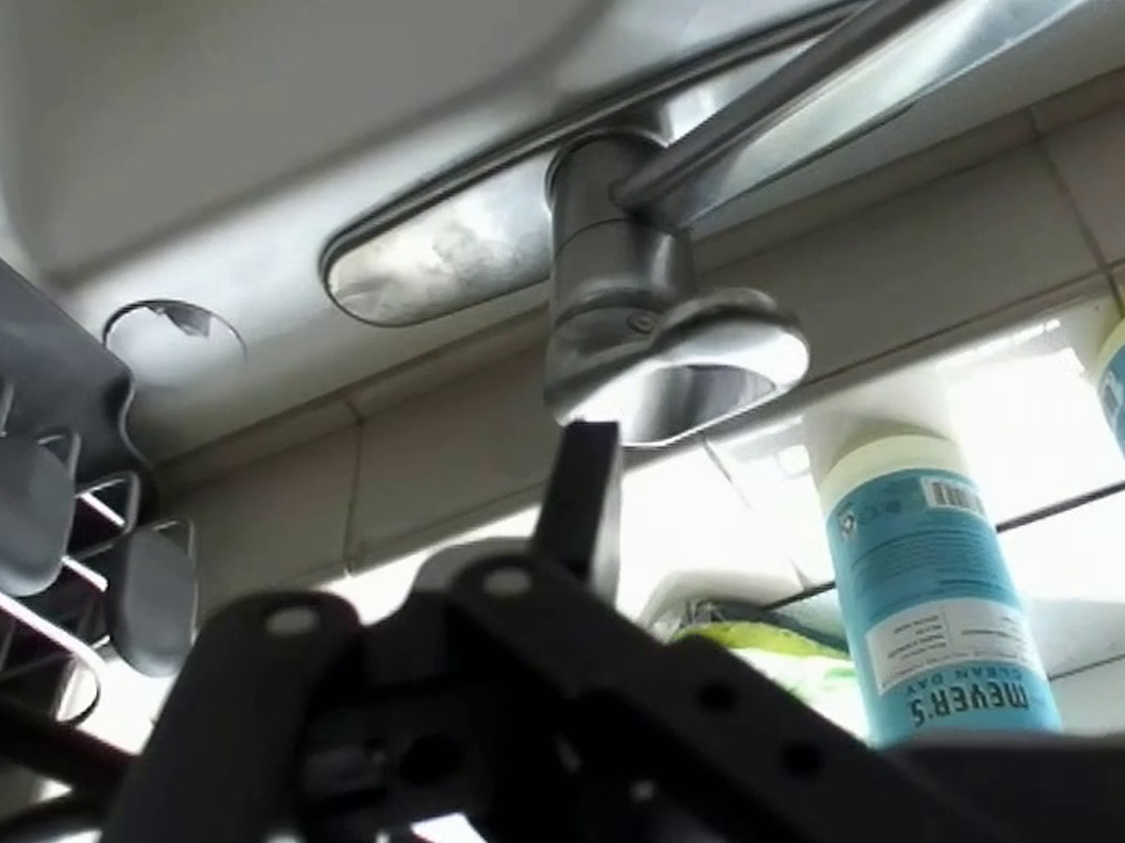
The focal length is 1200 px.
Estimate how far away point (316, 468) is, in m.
0.519
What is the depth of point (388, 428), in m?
0.518
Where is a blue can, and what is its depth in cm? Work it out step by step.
Pixel: (930, 604)
Opposite edges: (844, 613), (1009, 574)
Apparent size = √((1009 − 844)² + (613 − 574)²) = 170 px
Physical size ≈ 5.8 cm
Distance = focal length × physical size / apparent size = 1200 × 5.8 / 170 = 40.9 cm
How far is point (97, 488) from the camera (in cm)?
46.9
